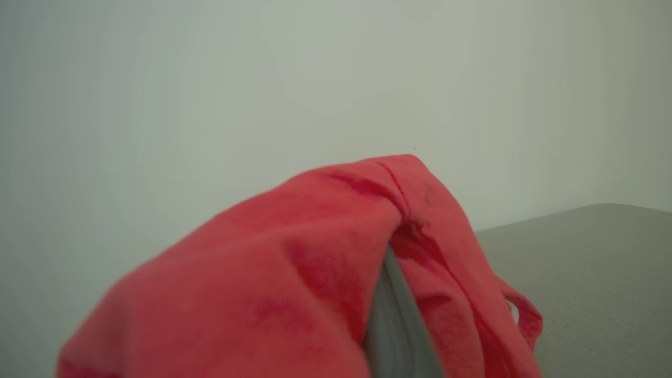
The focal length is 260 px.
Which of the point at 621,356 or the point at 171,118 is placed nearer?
the point at 621,356

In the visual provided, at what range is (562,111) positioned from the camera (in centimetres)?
71.7

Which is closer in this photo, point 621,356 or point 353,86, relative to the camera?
point 621,356

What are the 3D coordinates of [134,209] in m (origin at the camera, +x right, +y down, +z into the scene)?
(-0.425, 0.050, 0.534)

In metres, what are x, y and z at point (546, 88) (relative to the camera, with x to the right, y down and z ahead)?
(0.572, -0.264, 0.696)

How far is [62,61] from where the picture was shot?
442 mm

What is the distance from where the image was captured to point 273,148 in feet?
1.910

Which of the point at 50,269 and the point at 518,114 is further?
the point at 518,114

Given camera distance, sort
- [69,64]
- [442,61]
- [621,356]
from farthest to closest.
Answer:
[442,61]
[69,64]
[621,356]

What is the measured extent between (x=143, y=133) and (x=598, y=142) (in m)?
1.209

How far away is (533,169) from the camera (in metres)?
0.748

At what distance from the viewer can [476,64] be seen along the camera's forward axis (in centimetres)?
64.3

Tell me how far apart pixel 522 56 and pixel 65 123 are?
1.030 m

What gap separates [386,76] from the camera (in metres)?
0.608

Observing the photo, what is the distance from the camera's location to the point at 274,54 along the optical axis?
0.537 m

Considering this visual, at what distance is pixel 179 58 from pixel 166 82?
0.175ft

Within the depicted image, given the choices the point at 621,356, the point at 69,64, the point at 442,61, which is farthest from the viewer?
the point at 442,61

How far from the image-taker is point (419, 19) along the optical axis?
0.587 meters

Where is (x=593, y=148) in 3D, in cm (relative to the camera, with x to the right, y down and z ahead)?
(78.2, -11.3, 76.6)

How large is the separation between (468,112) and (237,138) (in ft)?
1.916

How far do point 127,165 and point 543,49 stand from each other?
1017 mm

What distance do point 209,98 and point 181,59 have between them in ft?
0.281

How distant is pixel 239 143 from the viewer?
0.561m
